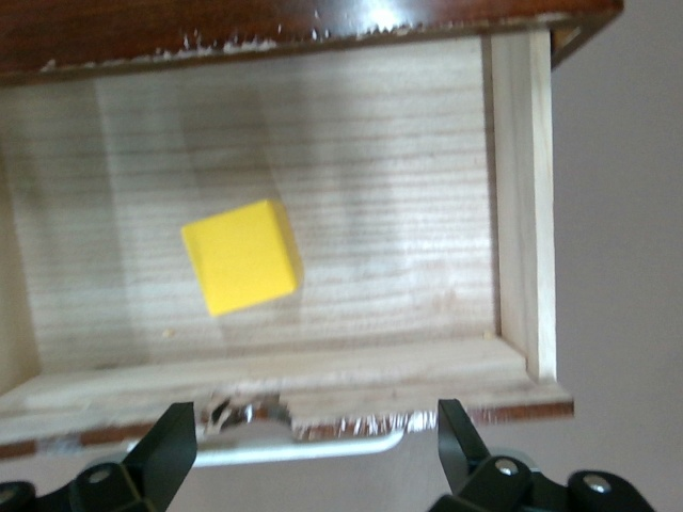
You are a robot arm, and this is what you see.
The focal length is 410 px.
camera range to the small bright yellow cube at (239, 257):
8.3 in.
measured distance the small bright yellow cube at (239, 257) to the spot at (499, 113):
6.8 in.
the spot at (505, 431) camera distance:
14.9 in.
the spot at (261, 150) depth:
10.0 in.
measured depth of the spot at (291, 102):
9.8 in.
